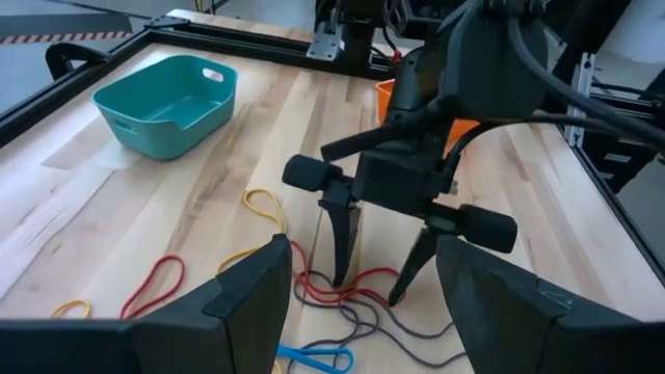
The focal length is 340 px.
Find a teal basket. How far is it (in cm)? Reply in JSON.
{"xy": [167, 104], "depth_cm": 45.7}
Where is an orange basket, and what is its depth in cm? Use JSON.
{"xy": [381, 89], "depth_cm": 46.2}
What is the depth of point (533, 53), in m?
0.19
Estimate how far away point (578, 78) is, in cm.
53.7
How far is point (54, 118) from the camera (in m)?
0.41
